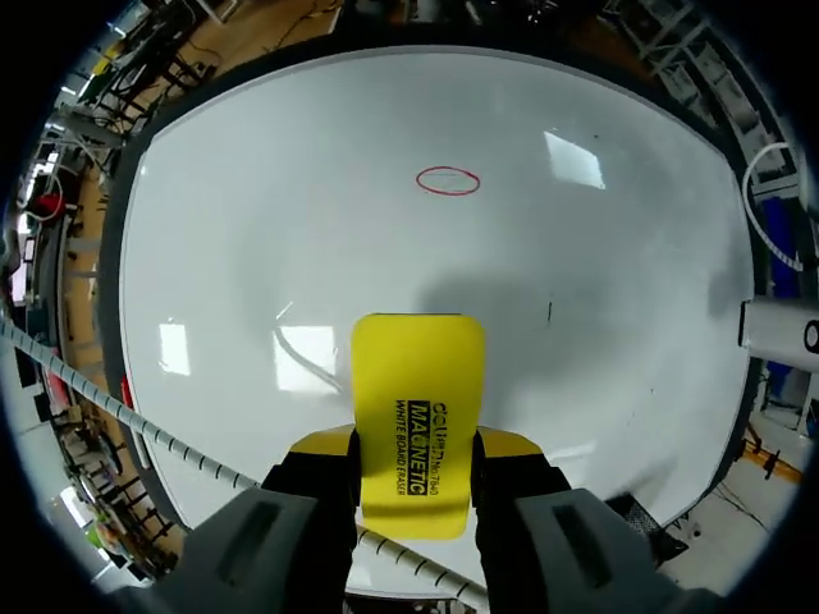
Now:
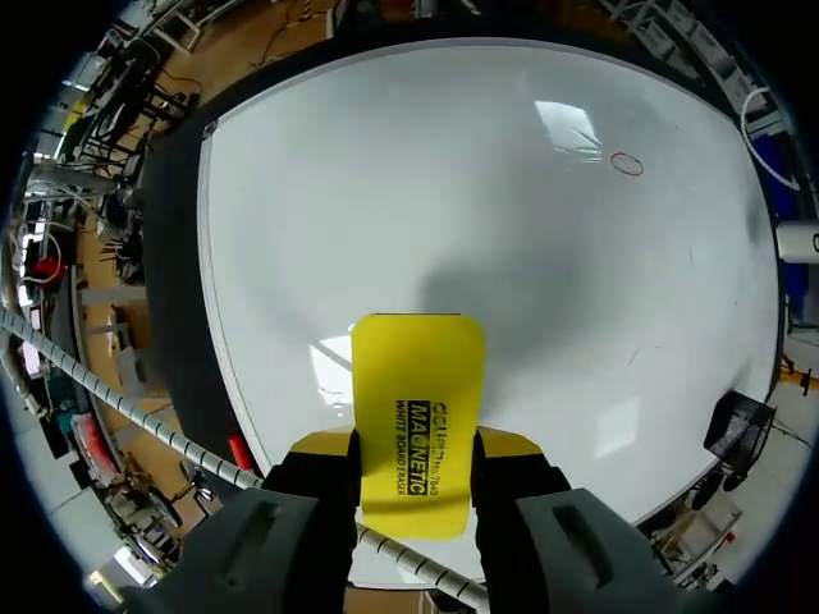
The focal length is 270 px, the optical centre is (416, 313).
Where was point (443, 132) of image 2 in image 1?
[243, 167]
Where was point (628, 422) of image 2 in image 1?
hidden
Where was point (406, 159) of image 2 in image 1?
[214, 193]
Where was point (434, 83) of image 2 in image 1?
[262, 116]
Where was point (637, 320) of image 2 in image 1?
hidden
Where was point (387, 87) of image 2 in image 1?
[232, 123]
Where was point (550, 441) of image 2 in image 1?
hidden
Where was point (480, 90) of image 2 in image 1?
[293, 116]
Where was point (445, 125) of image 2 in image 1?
[248, 160]
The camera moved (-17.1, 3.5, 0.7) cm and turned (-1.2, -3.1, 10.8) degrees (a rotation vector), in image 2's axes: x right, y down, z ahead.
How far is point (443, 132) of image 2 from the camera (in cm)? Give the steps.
In image 1: (243, 167)
Lens distortion: too large to triangulate
Estimated depth ≈ 16.2 cm
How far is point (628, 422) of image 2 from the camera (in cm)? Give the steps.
In image 1: hidden, so can't triangulate
Estimated depth ≈ 17.1 cm
